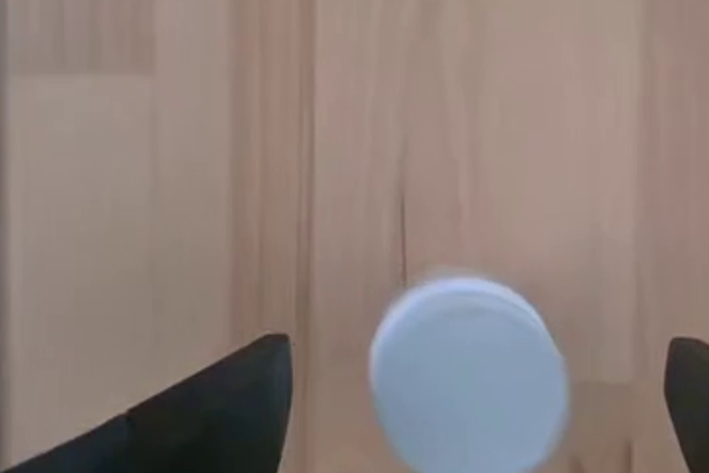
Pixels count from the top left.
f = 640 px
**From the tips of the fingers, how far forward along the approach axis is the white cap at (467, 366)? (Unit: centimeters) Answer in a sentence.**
Measured along the approach axis, the fingertips are short of the white cap at (467, 366) by 1 cm.

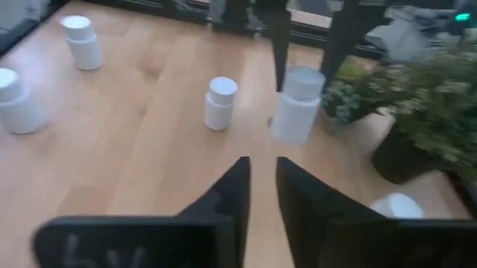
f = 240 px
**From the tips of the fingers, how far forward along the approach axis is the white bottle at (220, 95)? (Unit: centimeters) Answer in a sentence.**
Measured along the approach axis, the fingertips are short of the white bottle at (220, 95) by 21 cm.

